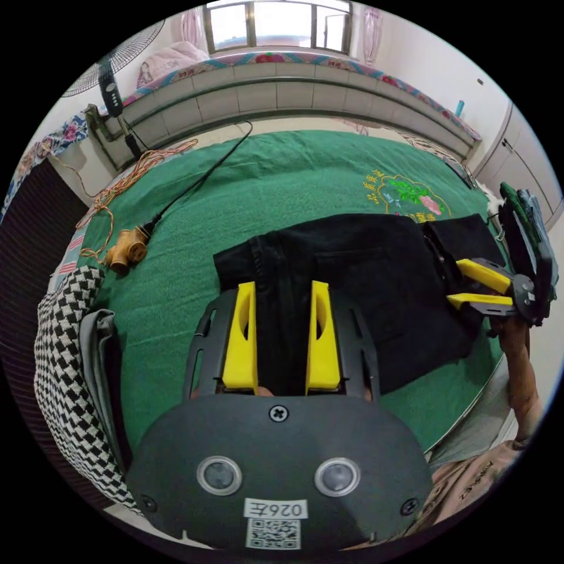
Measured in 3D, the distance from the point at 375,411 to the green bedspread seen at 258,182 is 36.0 centimetres.
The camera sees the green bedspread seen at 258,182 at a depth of 28.8 centimetres.
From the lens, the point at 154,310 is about 20.2 centimetres away.
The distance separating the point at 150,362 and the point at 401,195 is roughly 55.5 centimetres.
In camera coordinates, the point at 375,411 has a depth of 4.5 centimetres.
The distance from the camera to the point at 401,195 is 27.8 centimetres.
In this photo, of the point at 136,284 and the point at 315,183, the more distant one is the point at 315,183.
